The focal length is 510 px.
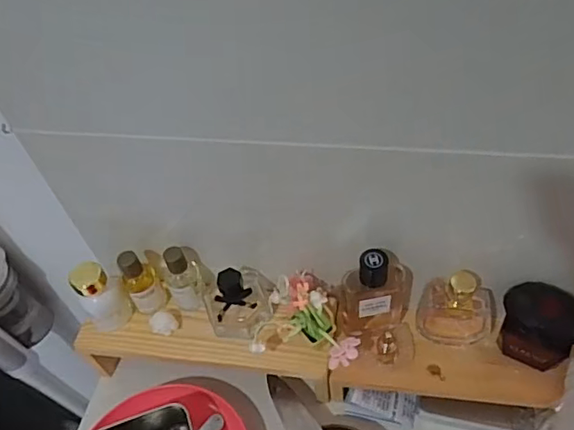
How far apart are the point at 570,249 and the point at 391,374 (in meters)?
0.232

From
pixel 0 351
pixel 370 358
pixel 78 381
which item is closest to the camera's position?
pixel 370 358

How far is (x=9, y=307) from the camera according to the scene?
0.743 meters

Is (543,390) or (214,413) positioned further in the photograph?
(214,413)

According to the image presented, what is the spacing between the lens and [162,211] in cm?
60.2

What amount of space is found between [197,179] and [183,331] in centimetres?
17.7

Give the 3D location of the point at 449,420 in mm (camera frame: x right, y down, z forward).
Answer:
(183, 232, 568)

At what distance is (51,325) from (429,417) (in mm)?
597

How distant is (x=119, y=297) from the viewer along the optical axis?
598mm

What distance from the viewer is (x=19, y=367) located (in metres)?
0.790

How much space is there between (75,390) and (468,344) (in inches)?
25.79

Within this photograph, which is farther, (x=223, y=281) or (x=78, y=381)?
(x=78, y=381)

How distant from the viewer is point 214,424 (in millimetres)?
609

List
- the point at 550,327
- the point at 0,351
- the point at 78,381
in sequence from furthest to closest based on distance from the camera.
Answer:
1. the point at 78,381
2. the point at 0,351
3. the point at 550,327

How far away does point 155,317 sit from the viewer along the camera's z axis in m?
0.604

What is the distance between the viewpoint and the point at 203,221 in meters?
0.603

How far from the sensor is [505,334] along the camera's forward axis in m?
0.534

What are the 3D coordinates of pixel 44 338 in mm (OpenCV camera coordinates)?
(-381, 194, 833)

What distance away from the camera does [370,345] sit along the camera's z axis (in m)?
0.596

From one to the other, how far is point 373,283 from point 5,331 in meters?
0.552

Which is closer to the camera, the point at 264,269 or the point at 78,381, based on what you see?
the point at 264,269

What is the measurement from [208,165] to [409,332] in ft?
0.986

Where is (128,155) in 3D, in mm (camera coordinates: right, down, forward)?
(-173, -66, 573)
